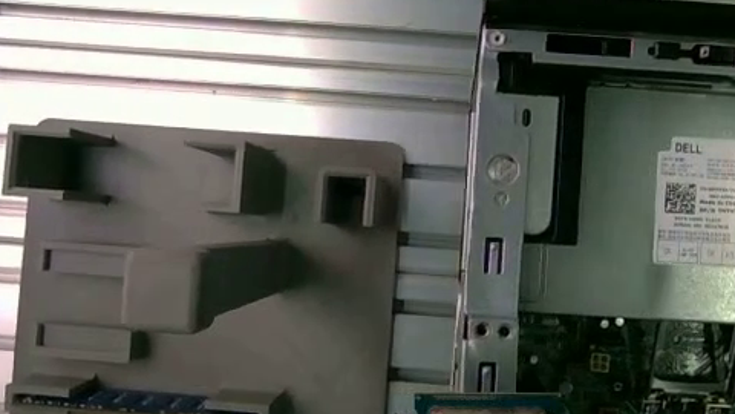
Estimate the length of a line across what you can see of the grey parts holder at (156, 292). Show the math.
Physical span ≈ 21.8 cm
Edges: (20, 298), (391, 324)
Apparent span = √((391 - 20)² + (324 - 298)²) = 372 px
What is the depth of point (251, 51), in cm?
36.2
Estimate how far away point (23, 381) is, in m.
0.34
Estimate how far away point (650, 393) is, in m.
0.34
